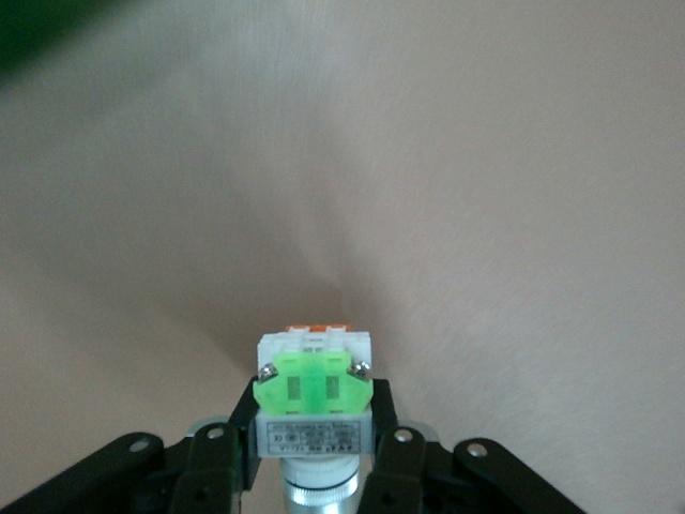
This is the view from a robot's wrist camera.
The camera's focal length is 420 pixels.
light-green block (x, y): column 315, row 398
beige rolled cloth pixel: not in the image
